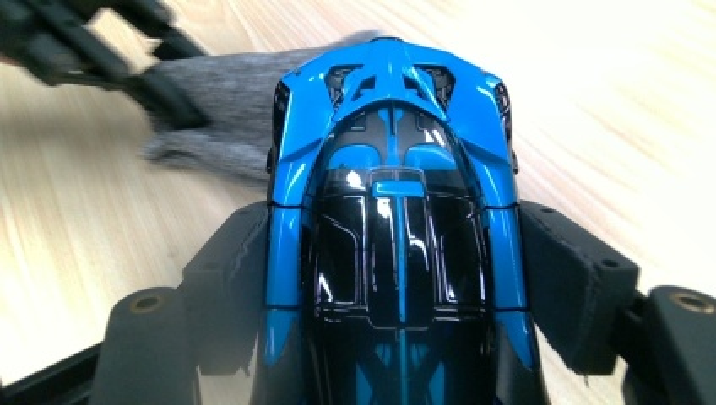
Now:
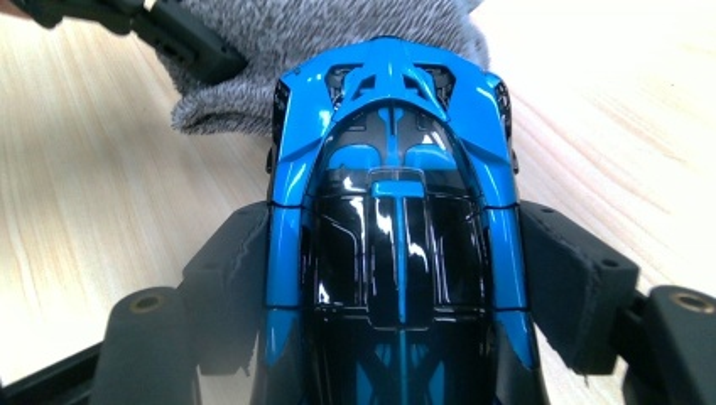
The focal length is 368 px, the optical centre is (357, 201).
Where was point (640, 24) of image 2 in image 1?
[591, 20]
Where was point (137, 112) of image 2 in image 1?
hidden
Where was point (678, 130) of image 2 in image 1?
[618, 109]
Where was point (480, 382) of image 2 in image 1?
on the gripper
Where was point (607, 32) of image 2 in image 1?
[562, 26]
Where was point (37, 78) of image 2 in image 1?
hidden
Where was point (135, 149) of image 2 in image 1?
[122, 112]
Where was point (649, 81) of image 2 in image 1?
[596, 68]
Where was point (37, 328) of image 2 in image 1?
[20, 268]
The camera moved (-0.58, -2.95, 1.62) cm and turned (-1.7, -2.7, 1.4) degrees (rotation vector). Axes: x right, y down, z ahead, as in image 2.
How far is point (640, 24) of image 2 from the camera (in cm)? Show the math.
Same point in image 1: (591, 20)
Lens distortion: small
With the camera's turn undone = (591, 20) rotated by (1.7, 2.7, -1.4) degrees = (615, -6)
Parallax in y = -6 - 24 = -30 px
Pixels from centre = -6 - 201 = -207 px
Depth = (focal length * move down - pixels from centre * move ahead) / parallax = (368 * (-2.95) - (-207) * 1.62) / (-30) = (-1085.6 - (-335.34)) / (-30) = -750.26 / (-30) = 25.0 cm
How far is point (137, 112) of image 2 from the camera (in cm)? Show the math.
Same point in image 1: hidden, so can't triangulate
Estimated depth: about 24.4 cm
